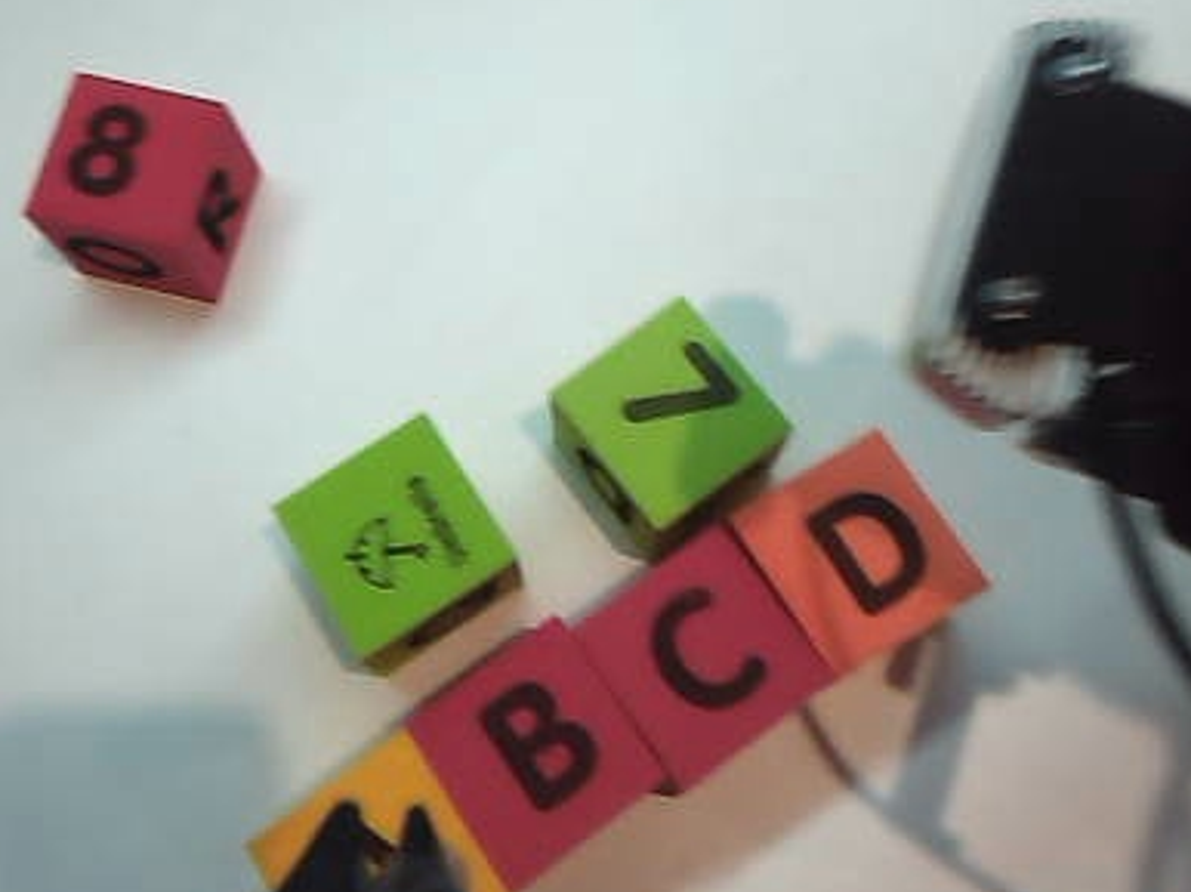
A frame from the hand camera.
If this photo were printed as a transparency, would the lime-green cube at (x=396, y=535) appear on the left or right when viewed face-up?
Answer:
left
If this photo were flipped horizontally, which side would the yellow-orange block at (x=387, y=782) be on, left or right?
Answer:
right
